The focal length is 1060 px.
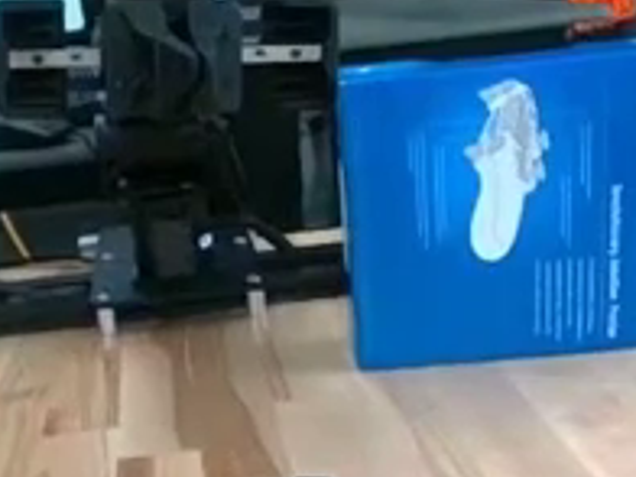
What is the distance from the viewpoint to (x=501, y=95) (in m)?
0.59

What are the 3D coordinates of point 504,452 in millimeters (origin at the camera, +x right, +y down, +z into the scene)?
(90, 105, 516)

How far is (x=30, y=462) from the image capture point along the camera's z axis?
1.762 ft

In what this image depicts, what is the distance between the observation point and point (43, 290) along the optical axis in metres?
0.76

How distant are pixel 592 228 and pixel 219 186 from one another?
0.27 m

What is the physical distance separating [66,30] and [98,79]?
35mm

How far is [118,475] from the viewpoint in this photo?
515mm

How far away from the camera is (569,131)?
0.60m

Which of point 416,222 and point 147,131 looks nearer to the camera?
point 416,222

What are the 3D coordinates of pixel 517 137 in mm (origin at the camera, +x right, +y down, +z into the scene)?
(106, -53, 594)

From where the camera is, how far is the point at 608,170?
0.60 m

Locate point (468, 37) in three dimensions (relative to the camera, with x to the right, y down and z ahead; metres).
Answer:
(0.149, -0.201, 1.111)

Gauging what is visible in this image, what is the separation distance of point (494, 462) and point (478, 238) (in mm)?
145

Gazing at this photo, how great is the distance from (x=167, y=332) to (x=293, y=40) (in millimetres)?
218

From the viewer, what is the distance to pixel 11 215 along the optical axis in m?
1.08

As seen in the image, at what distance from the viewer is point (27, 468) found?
529mm

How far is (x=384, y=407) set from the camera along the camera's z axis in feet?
1.88

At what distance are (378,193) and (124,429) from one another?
0.19 metres

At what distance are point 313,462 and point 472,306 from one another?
0.15m
